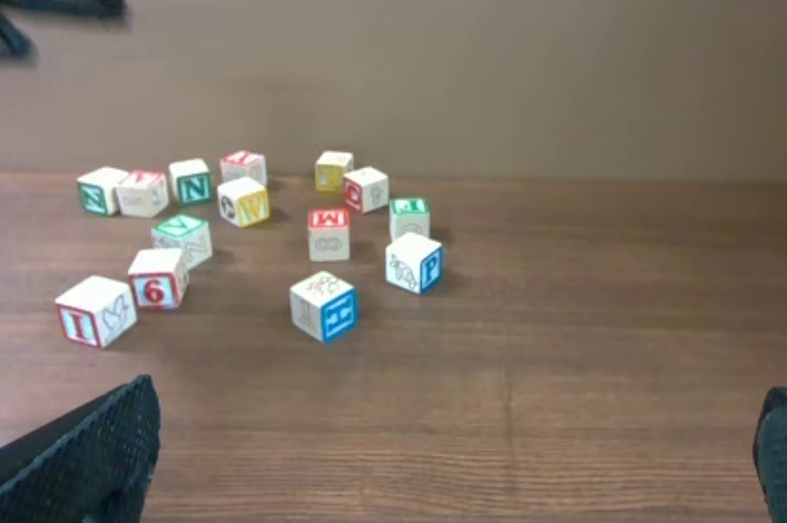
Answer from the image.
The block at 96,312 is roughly 4.4 cm across.
